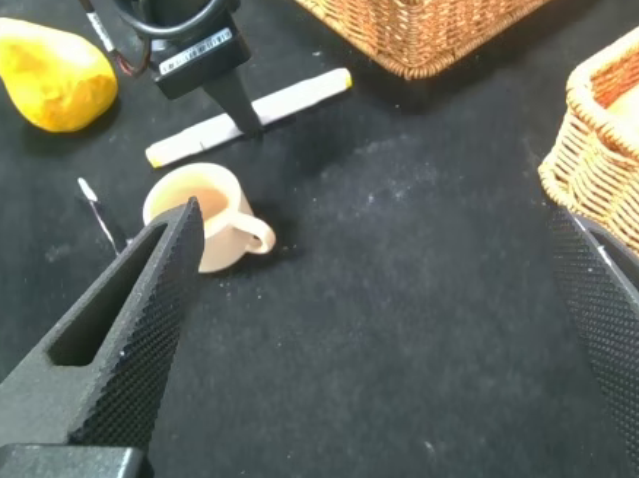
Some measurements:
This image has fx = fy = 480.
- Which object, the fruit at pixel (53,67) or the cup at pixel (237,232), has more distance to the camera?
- the fruit
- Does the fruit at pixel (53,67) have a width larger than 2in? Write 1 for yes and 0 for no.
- 1
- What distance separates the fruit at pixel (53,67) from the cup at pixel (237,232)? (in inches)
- 7.6in
